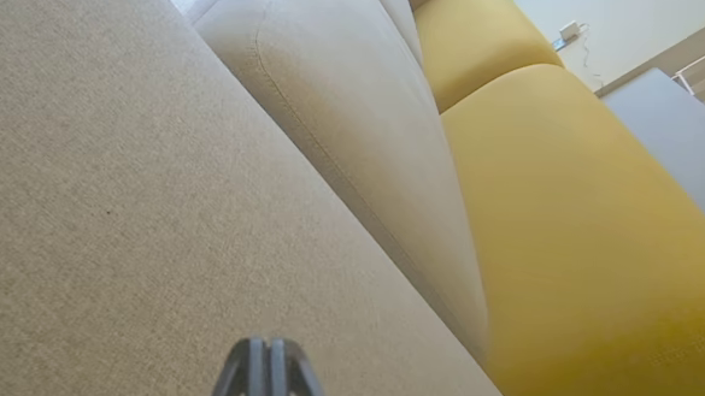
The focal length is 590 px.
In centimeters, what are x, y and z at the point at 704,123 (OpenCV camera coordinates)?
(86.3, -17.4, 163.2)

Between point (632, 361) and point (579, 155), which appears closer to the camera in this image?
point (632, 361)

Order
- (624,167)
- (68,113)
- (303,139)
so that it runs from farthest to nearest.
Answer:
1. (624,167)
2. (303,139)
3. (68,113)

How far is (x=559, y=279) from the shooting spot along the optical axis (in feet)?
3.187

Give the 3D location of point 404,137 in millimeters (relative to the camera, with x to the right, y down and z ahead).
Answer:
(75, -87, 939)

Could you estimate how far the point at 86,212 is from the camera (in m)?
0.217

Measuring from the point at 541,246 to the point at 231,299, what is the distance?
0.883 metres

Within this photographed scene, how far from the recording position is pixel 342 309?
0.357 m

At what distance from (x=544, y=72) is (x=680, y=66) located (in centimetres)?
58.8

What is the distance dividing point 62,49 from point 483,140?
133.8cm

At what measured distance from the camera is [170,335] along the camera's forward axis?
217mm

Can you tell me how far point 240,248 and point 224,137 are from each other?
0.300 feet

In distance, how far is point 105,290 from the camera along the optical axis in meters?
0.202

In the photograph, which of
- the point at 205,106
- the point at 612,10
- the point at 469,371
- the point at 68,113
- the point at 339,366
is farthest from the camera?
the point at 612,10

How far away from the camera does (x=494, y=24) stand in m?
2.094

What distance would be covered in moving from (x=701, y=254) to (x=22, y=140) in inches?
36.31

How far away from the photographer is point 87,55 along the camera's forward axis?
282 mm

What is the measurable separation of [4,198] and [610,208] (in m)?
1.021

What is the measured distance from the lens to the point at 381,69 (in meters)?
1.066

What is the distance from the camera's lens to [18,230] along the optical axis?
0.184 metres

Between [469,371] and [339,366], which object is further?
[469,371]

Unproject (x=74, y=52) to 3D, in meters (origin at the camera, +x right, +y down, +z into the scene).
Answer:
(-0.129, -0.069, 0.274)

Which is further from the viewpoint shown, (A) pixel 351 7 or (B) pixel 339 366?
(A) pixel 351 7
